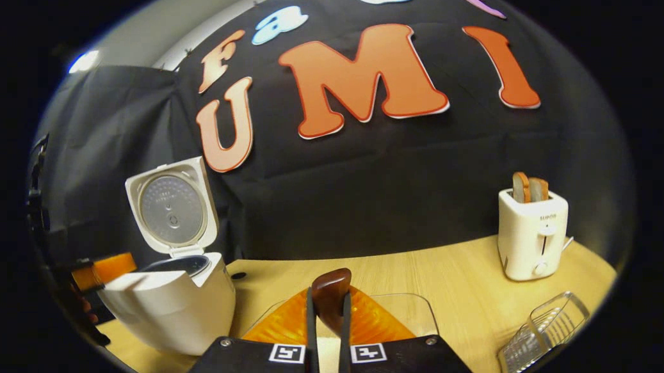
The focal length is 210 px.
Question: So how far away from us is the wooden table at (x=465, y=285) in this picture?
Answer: about 302 mm

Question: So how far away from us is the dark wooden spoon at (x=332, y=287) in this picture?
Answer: about 111 mm

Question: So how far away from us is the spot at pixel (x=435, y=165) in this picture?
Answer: about 443 mm

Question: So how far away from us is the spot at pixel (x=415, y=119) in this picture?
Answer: about 423 mm

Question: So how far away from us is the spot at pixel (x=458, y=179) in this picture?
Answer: about 435 mm

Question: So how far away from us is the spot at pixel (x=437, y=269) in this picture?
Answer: about 399 mm

